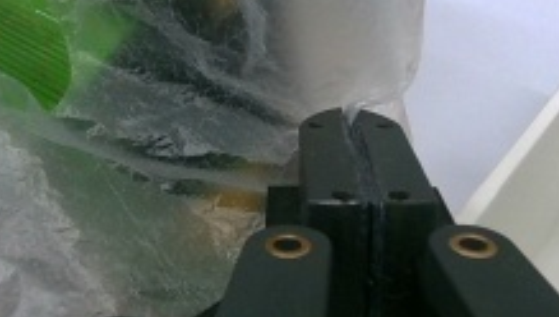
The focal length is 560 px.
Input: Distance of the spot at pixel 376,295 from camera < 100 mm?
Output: yes
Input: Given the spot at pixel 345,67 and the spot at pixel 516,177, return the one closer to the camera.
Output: That would be the spot at pixel 345,67.
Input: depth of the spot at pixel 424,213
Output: Looks like 78 mm.
